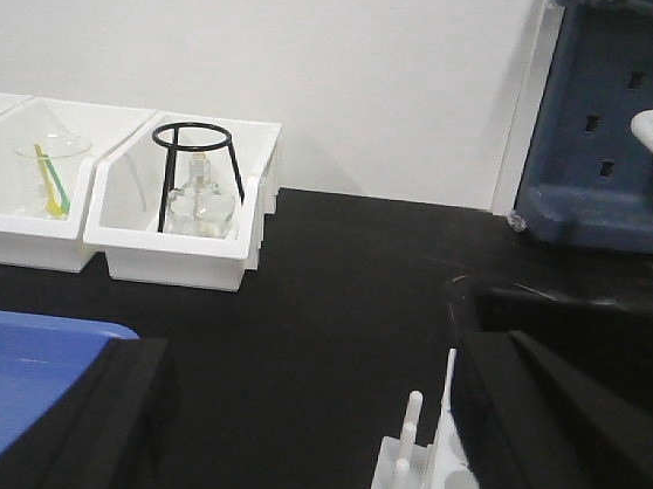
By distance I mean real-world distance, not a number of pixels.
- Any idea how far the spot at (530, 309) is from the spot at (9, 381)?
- 46.8 cm
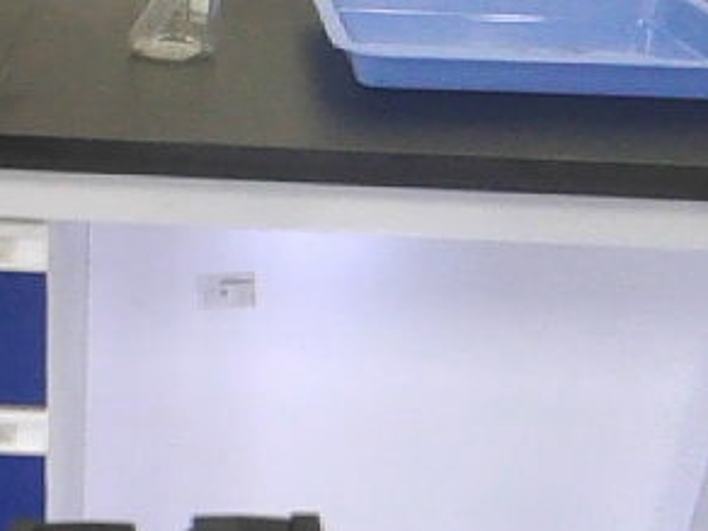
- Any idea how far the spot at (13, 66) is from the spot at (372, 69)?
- 25.1 cm
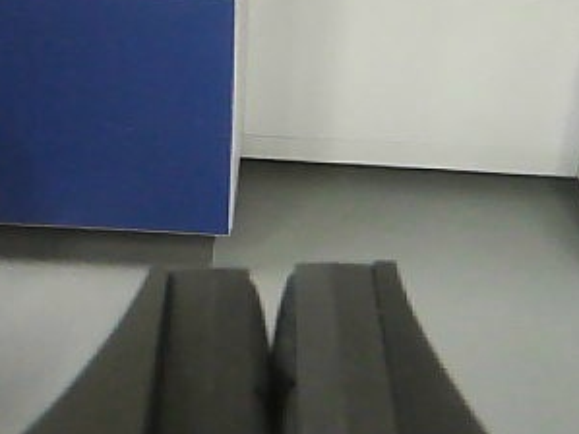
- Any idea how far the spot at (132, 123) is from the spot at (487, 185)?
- 75.1 cm
